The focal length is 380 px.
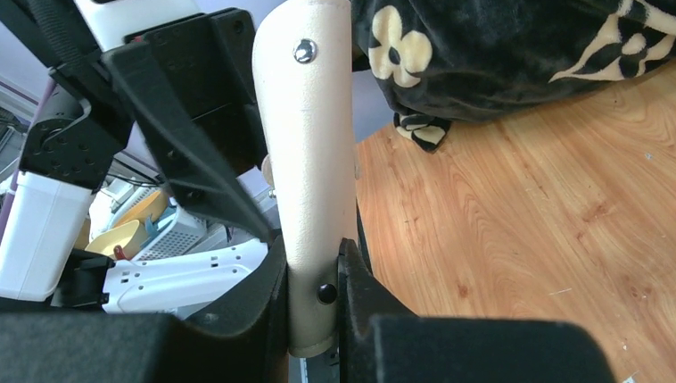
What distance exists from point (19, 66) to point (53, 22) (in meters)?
0.470

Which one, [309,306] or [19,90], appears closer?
[309,306]

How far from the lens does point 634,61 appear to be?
402mm

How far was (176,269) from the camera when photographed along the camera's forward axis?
458 millimetres

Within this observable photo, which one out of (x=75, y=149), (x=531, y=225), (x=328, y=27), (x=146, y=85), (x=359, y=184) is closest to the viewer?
(x=328, y=27)

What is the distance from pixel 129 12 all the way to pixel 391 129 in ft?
1.753

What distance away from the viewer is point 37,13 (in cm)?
22.3

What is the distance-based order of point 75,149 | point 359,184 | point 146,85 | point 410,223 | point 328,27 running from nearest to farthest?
point 328,27
point 146,85
point 75,149
point 410,223
point 359,184

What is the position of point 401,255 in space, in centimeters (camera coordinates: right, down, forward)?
(9.0, 9.1, 54.0)

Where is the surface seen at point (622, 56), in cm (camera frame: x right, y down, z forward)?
(29.2, -13.8, 39.3)

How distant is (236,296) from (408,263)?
462mm

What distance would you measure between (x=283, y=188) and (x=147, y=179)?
69.9 centimetres

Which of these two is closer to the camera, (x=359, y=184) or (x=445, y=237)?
(x=445, y=237)

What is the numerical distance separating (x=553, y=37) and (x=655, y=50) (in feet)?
0.352

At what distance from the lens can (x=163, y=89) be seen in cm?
18.5

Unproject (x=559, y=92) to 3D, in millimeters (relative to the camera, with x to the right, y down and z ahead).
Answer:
(258, -115, 446)

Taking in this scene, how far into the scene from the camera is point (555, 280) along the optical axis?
0.405 m

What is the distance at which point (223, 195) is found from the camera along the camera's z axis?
0.702ft

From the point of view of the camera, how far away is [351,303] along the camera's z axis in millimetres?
84

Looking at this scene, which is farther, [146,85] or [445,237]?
[445,237]

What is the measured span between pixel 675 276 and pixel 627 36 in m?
0.229

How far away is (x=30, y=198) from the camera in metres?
0.309

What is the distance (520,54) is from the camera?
0.395 meters
